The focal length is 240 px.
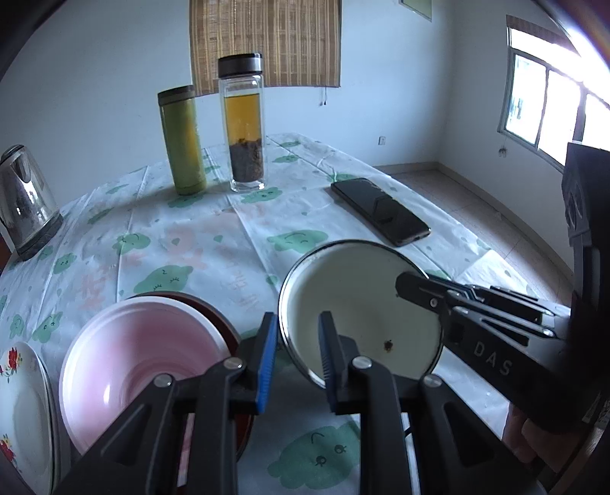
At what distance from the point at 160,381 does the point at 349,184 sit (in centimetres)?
36.9

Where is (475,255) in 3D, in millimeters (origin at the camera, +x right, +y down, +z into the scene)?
(247, -6, 256)

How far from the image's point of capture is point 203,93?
3.991 ft

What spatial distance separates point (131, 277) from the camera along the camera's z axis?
220 millimetres

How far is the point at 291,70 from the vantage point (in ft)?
4.41

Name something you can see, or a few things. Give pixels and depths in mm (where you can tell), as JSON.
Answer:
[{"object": "green flask", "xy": [182, 141], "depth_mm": 301}, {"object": "white enamel bowl", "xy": [361, 297], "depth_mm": 164}, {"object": "steel kettle", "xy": [24, 202]}, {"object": "white floral plate", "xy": [19, 400]}, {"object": "glass tea bottle", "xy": [246, 126]}, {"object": "dark red dish", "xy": [213, 308], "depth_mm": 129}]

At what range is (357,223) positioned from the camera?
29.7 cm

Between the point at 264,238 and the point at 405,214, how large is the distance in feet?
0.66

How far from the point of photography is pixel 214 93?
125.0cm

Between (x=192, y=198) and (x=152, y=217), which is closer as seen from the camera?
(x=152, y=217)

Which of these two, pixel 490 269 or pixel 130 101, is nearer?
pixel 490 269

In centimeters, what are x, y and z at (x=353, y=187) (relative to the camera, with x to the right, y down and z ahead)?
(8.9, -11.8, 35.5)

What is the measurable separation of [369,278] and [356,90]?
217.5 centimetres

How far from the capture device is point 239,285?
219 millimetres

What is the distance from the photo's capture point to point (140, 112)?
1.05 metres

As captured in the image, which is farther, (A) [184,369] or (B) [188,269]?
(B) [188,269]

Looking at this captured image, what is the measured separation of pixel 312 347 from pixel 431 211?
1.020 feet

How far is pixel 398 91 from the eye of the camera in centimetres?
175.2
